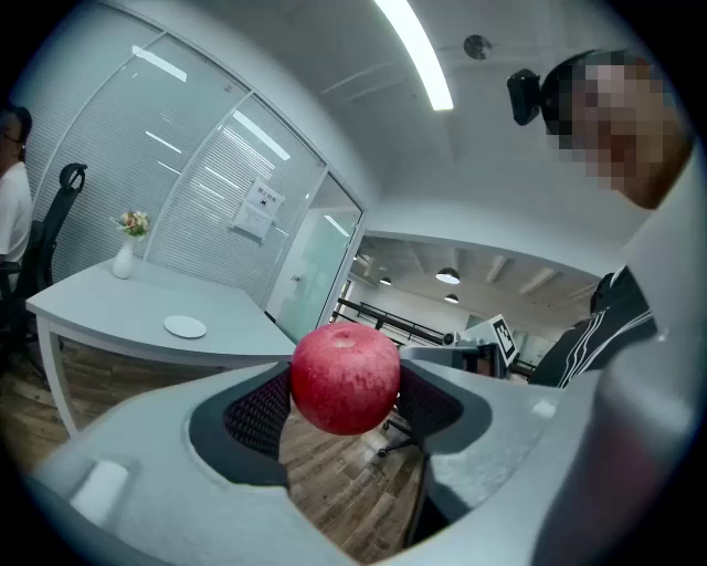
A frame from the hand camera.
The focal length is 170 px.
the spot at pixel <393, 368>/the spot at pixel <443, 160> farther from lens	the spot at pixel <443, 160>
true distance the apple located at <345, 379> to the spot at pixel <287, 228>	5.9 feet
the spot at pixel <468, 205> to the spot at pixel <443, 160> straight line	3.6 feet
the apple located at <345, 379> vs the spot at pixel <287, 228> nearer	the apple located at <345, 379>
